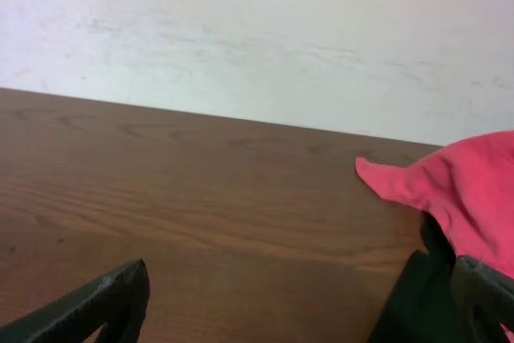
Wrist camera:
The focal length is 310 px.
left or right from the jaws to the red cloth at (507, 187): right
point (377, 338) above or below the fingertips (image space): below
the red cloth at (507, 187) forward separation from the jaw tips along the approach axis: 8in
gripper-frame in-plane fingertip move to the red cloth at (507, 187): right by 8in / down by 3in
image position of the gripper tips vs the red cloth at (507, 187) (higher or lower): lower
